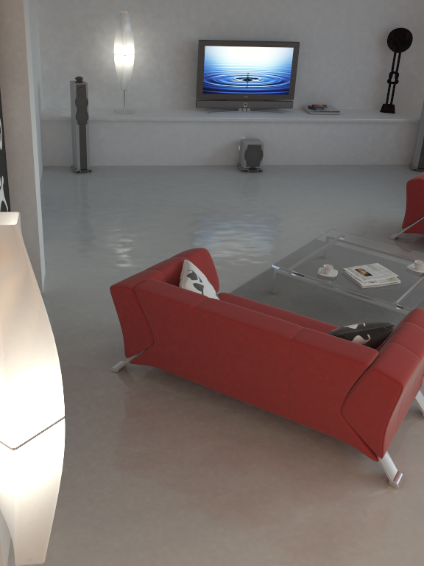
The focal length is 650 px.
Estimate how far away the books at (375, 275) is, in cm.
514.9
